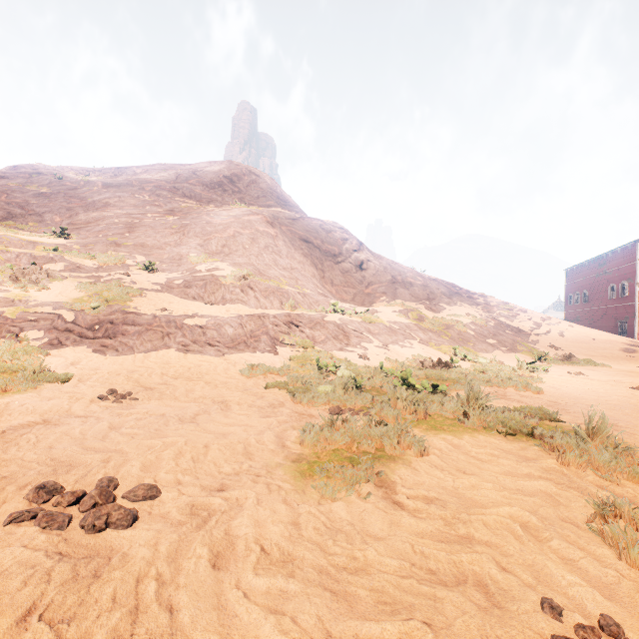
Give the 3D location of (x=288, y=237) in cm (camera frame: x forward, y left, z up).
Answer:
(2139, 211, 551)

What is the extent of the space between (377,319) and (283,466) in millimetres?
12065

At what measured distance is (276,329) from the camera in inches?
414

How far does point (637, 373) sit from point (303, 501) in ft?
51.0

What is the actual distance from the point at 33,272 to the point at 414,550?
527 inches

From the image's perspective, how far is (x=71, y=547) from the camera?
179 centimetres

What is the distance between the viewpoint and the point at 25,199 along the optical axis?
2112cm

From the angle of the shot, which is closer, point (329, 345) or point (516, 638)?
point (516, 638)

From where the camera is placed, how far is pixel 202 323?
9.55 metres

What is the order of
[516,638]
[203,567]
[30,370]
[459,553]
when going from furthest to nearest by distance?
[30,370] > [459,553] > [203,567] > [516,638]

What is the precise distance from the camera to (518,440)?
12.9ft

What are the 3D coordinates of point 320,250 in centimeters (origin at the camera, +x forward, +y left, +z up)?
(2291, -11, 497)

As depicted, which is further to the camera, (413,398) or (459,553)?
(413,398)

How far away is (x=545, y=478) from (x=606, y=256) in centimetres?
4598

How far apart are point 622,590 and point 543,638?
2.19ft

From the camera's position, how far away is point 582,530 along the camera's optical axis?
2.14 m

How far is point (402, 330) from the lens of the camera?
14.3 meters

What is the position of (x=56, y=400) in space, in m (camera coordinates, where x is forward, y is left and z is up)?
(4.66, 3.84, -1.19)

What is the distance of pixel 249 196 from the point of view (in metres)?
34.3

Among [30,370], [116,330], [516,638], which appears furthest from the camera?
[116,330]

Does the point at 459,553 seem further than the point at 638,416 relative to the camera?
No

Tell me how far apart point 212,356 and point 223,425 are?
4.82 m

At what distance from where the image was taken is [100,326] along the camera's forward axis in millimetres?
8344
